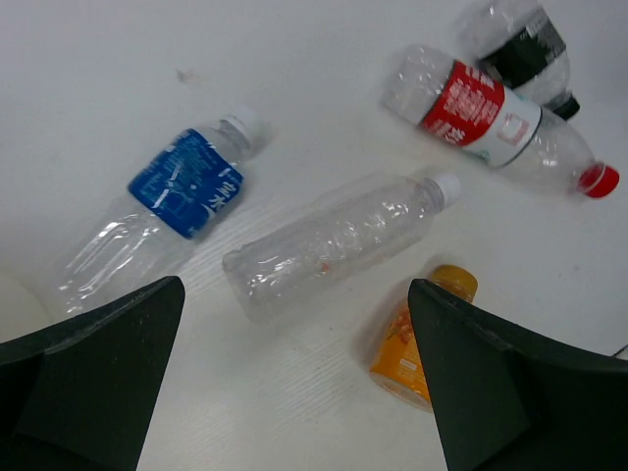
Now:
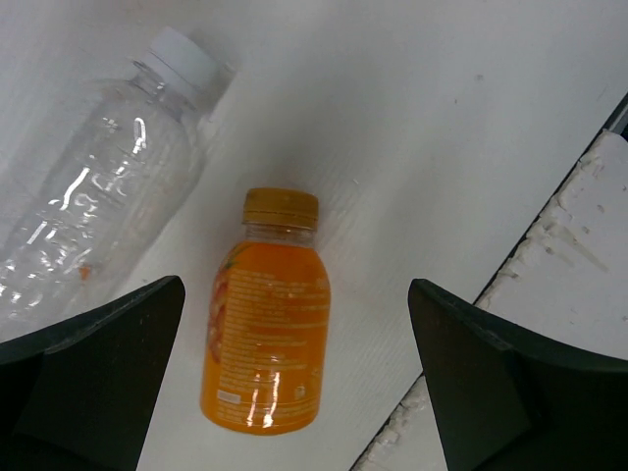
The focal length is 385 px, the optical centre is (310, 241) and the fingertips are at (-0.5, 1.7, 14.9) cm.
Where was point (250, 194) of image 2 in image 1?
[444, 266]
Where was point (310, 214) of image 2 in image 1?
[473, 290]
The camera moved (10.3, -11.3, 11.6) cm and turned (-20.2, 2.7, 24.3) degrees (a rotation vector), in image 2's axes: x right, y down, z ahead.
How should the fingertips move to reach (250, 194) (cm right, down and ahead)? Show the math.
Same point in image 1: (444, 266)
Lens distortion: small
Without the rotation = (444, 266) rotated by (20.2, -2.7, -24.3) degrees = (401, 74)
Parallax in x = 401 - 250 = 151 px
Pixels from centre = 401 - 310 = 91 px
Depth = (focal length · move right - pixels from centre · move ahead) / parallax = (385 · 10.3 - 91 · 11.6) / 151 = (3965.5 - 1055.6) / 151 = 2909.9 / 151 = 19.3 cm
Right of the camera = (x - centre x) · depth / focal length = (250 - 310) · 19.3 / 385 = -3.0 cm
Down from the camera = (y - centre y) · depth / focal length = (194 - 241) · 19.3 / 385 = -2.4 cm
Offset = (right, down, depth) - fingertips = (-3.0, -2.4, 19.3) - (-0.5, 1.7, 14.9) = (-2.5, -4.1, 4.4) cm
Would the fingertips close on that exact spot? no
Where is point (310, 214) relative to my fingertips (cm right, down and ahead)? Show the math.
Same point in image 1: (473, 290)
Lens distortion: small
Without the rotation = (473, 290) rotated by (20.2, -2.7, -24.3) degrees = (436, 86)
Parallax in y = 86 - 214 = -128 px
Pixels from centre = 86 - 241 = -155 px
Depth = (focal length · move down - pixels from centre · move ahead) / parallax = (385 · (-11.3) - (-155) · 11.6) / (-128) = (-4350.5 - (-1798)) / (-128) = -2552.5 / (-128) = 19.9 cm
Right of the camera = (x - centre x) · depth / focal length = (310 - 310) · 19.9 / 385 = 0.0 cm
Down from the camera = (y - centre y) · depth / focal length = (214 - 241) · 19.9 / 385 = -1.4 cm
Offset = (right, down, depth) - fingertips = (0.0, -1.4, 19.9) - (-0.5, 1.7, 14.9) = (0.5, -3.1, 5.0) cm
Would the fingertips close on that exact spot? no
